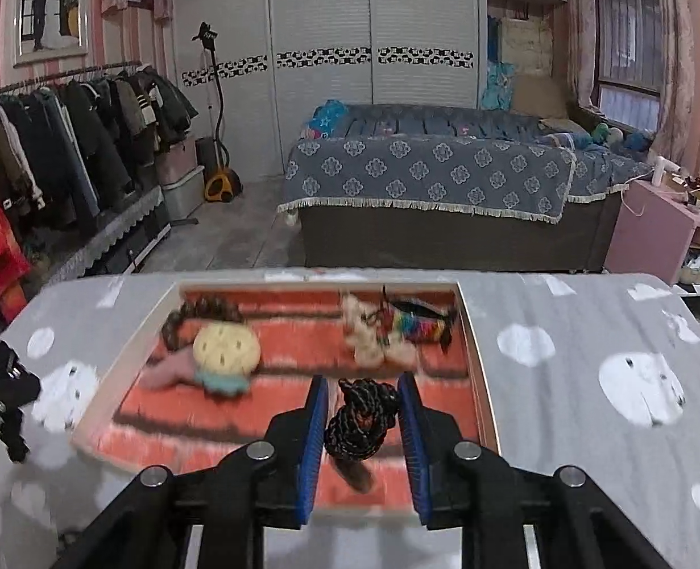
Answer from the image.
Input: I want the one farther from the camera, pixel (288,112) or pixel (193,282).
Output: pixel (288,112)
Input: I want the one farther from the camera, pixel (531,44) or pixel (426,333).
Output: pixel (531,44)
Input: I want the one farther from the camera, pixel (425,78) or pixel (582,362).
Output: pixel (425,78)
Input: Find the distance between pixel (425,78) and pixel (421,107). Measure in metres.
Output: 0.36
Input: Please tell me the depth of pixel (421,107) as seen from the camera. Measure in metres.
Output: 2.90
Input: For the log: distance between pixel (288,112) and pixel (531,44), in metres?
Output: 2.62
Input: Tell me the distance between pixel (193,282) and pixel (582,362). Measure in metres.
Output: 0.44
